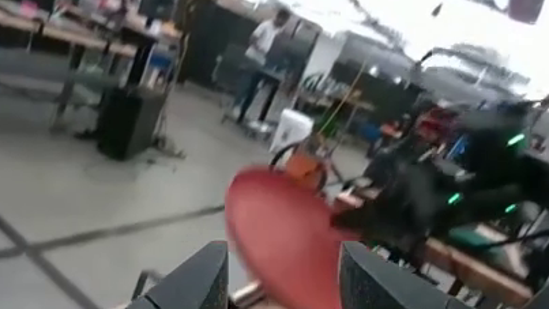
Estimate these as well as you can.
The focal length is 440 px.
What's the camera depth reading for the point at column 354, row 293 (m)? Tell me briefly.
Approximately 0.09 m.

Checking: how far is the point at column 74, row 117 from my camera right now (m)? Tell me briefly.
3.91 m from the camera.

Find the distance between the point at column 324, row 215 and the camera. (Unit: m) Tell me briefly.
The camera is 0.54 m from the point at column 324, row 215.

